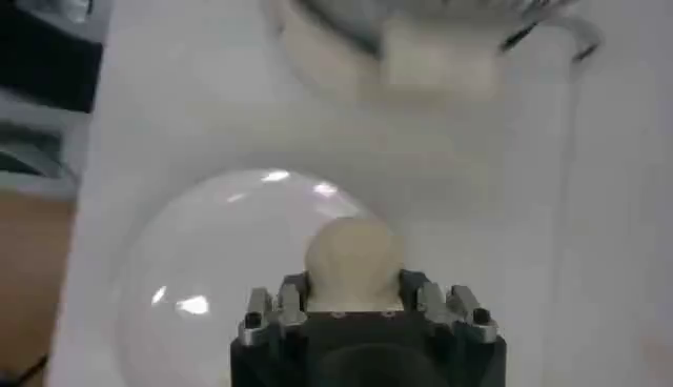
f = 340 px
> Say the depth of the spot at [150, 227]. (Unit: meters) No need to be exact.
0.36 m
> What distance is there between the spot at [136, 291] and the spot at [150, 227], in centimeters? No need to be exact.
7 cm
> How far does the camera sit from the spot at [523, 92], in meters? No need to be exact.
0.46 m
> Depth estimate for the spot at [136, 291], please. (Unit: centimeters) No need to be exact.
36 cm
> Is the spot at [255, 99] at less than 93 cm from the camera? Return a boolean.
true
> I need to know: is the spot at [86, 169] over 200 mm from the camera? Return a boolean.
true
